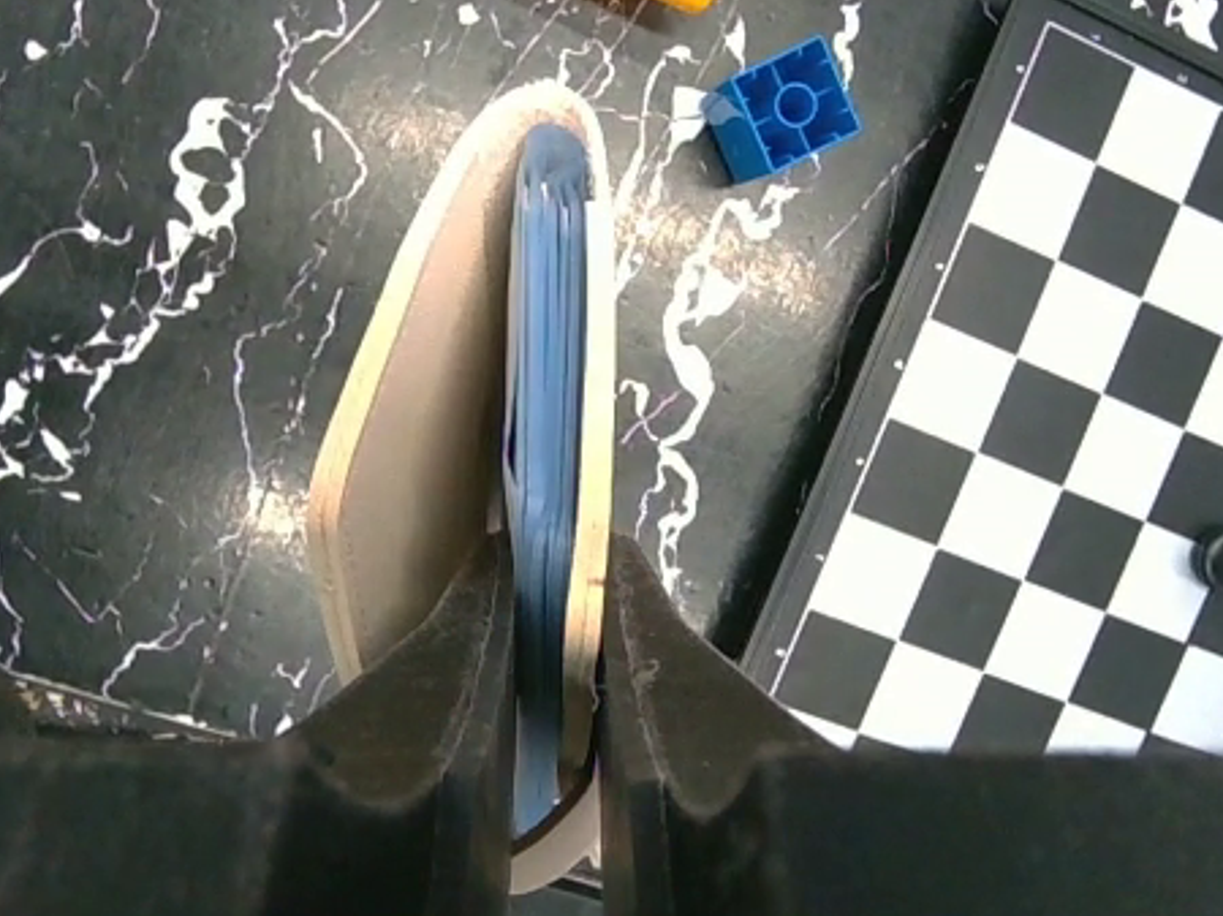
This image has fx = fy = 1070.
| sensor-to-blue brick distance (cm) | 32.5 |
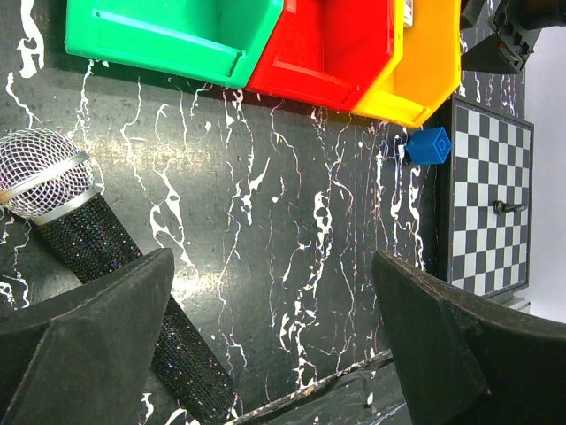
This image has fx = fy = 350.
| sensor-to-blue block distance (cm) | 41.8 |
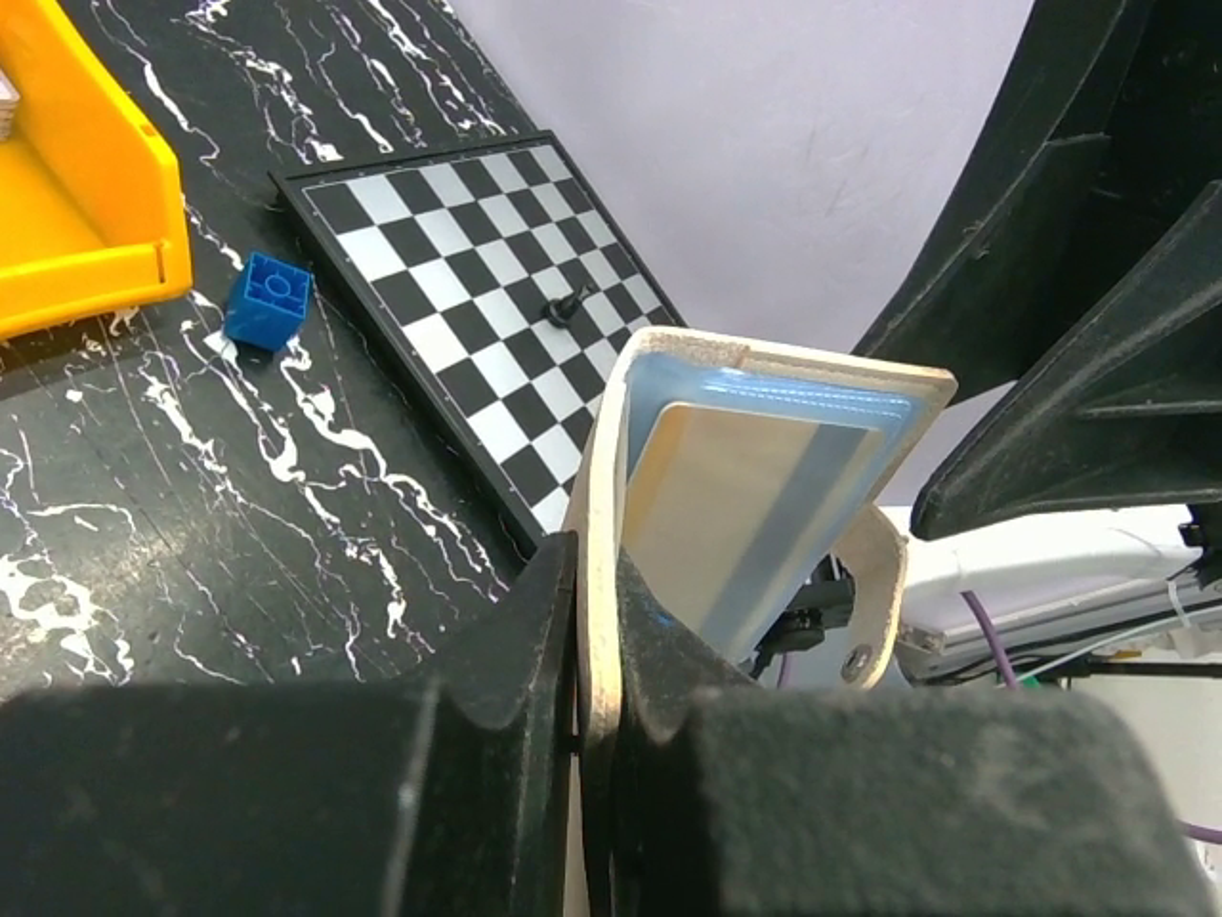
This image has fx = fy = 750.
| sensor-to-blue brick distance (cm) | 40.0 |
